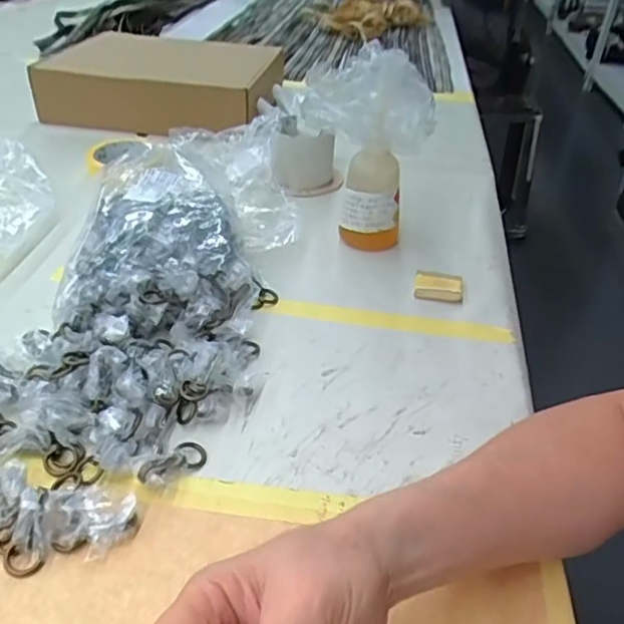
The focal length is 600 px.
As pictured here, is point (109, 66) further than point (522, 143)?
No

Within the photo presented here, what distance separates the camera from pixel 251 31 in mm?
1438

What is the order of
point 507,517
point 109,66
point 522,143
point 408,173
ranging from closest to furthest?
point 507,517, point 408,173, point 109,66, point 522,143

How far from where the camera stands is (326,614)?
0.731 ft

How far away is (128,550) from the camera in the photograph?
362 millimetres

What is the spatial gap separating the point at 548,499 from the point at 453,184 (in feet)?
1.814

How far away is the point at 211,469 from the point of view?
410mm

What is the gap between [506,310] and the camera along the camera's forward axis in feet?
1.859

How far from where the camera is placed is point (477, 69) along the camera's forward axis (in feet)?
6.450

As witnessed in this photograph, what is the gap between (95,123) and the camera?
0.872 meters

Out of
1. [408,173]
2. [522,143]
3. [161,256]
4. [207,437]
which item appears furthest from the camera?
[522,143]

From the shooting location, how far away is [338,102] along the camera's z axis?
21.88 inches

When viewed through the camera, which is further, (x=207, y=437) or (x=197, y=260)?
(x=197, y=260)

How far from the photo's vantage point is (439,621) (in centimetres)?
32.9

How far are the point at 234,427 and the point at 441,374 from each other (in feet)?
0.577

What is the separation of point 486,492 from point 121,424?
24.6cm

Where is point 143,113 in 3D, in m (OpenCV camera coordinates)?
(-0.242, -0.286, 0.861)

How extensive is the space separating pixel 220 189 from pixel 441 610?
468 mm

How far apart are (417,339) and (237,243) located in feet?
0.626

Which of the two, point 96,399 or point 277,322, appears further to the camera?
point 277,322

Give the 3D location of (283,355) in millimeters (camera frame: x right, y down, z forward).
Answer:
(-24, 37, 511)

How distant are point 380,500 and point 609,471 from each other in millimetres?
141

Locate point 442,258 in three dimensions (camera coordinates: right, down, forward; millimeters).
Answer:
(140, -58, 639)
